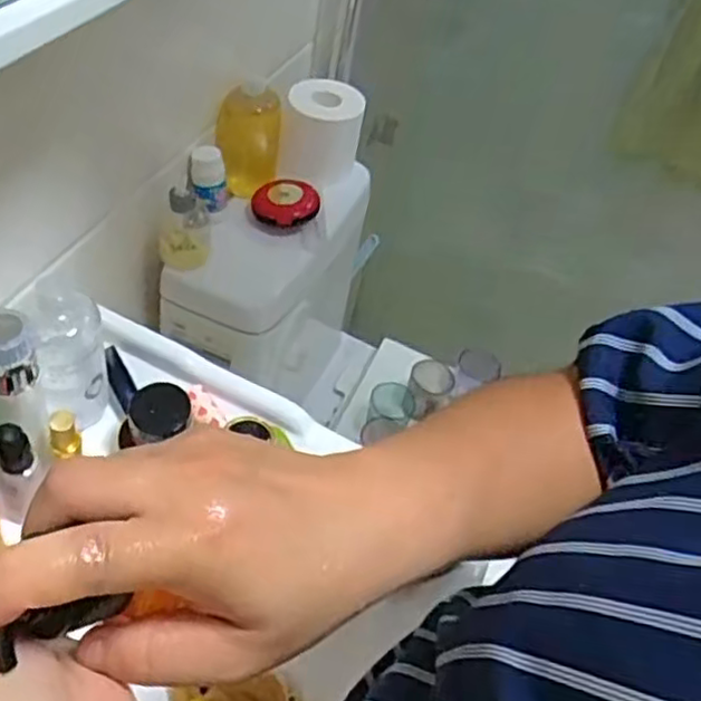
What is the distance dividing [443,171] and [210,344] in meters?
1.23

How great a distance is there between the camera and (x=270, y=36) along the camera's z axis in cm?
106.5

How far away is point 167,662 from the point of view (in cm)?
23.0

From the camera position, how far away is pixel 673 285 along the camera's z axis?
1331 millimetres

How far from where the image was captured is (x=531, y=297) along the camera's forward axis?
1.43 m

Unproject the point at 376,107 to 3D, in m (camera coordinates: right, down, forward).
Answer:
(0.058, -0.539, 1.578)

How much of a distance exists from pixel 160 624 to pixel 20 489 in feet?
1.27

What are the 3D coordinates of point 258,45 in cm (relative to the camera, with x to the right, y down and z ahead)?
(-14.1, -47.4, 107.4)

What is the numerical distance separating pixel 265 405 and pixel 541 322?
88.8cm

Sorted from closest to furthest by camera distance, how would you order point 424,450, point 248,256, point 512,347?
point 424,450
point 248,256
point 512,347

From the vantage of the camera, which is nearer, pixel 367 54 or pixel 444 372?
pixel 444 372

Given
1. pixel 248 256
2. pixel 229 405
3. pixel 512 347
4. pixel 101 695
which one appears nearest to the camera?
pixel 101 695

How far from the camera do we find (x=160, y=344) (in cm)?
70.0

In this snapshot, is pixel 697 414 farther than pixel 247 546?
Yes

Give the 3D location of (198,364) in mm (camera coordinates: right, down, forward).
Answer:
(-148, 13, 693)

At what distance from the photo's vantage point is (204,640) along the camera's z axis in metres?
0.23

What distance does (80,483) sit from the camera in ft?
0.73

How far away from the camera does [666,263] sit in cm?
130.6

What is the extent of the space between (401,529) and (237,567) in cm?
6.9

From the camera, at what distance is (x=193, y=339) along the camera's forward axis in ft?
2.82

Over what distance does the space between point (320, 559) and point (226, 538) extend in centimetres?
3.6

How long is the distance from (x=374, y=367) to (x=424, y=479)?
2.847 feet

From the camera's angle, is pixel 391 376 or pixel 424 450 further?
pixel 391 376
